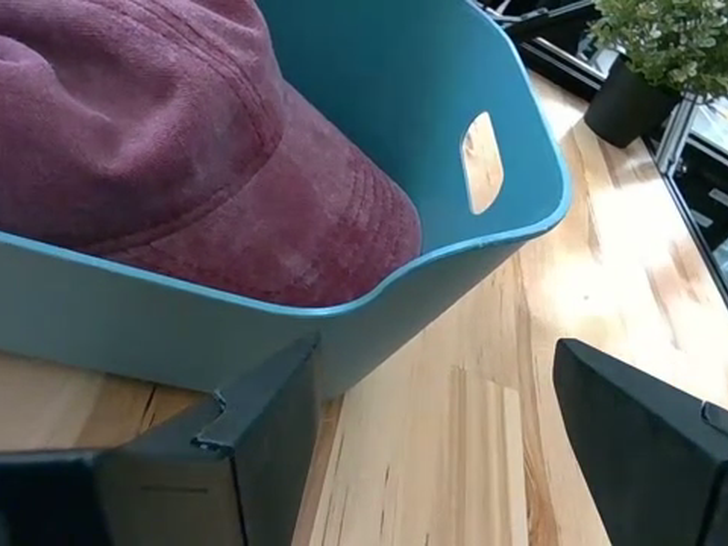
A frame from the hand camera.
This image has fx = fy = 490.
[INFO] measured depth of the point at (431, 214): 0.22 metres
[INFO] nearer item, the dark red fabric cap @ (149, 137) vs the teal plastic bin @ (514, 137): the dark red fabric cap
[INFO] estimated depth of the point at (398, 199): 0.21 metres
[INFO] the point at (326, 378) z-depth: 0.16 metres
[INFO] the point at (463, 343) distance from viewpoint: 0.25 metres
